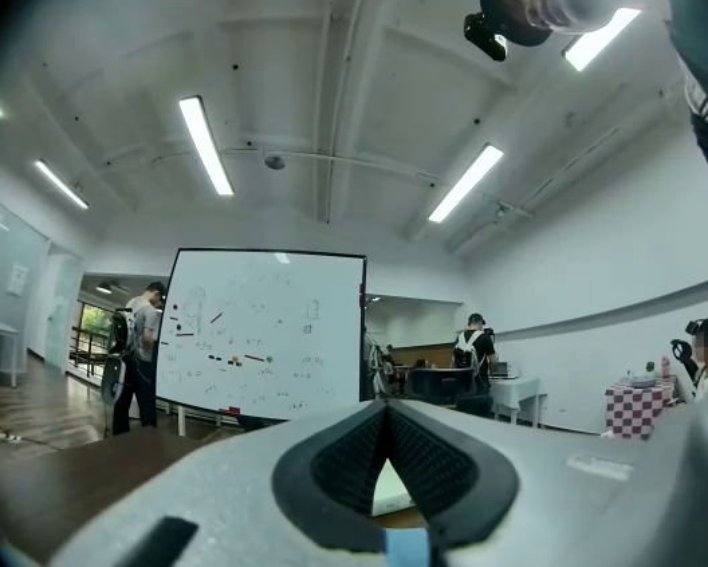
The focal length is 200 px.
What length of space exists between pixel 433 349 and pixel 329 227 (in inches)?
146.29

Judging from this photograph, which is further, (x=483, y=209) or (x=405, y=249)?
(x=405, y=249)

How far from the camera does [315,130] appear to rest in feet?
6.541

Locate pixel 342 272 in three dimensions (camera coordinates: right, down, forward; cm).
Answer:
(-6.2, -5.9, 110.5)

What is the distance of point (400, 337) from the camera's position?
20.830ft

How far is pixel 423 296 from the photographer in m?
3.355

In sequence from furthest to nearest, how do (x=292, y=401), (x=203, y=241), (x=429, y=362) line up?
(x=429, y=362), (x=203, y=241), (x=292, y=401)

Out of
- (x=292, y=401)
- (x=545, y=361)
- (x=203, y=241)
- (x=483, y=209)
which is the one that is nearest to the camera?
(x=292, y=401)

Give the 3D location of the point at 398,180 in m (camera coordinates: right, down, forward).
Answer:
(0.607, -1.485, 2.702)

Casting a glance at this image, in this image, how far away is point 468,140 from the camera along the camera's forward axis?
188.3 centimetres

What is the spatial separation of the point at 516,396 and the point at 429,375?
6.491ft

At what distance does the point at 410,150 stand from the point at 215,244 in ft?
10.719

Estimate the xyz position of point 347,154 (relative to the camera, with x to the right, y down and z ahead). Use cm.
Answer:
(-10.1, -154.7, 225.8)

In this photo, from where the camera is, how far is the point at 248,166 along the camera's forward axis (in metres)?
2.667

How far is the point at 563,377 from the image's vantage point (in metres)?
1.516

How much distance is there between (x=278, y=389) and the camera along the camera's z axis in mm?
884

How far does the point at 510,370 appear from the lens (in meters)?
2.144

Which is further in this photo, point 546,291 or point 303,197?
point 303,197

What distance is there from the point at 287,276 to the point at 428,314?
15.153 feet

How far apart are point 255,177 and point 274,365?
9.934 ft

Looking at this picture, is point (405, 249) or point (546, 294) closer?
point (546, 294)

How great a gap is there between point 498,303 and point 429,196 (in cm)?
203.9

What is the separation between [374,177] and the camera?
2720 mm
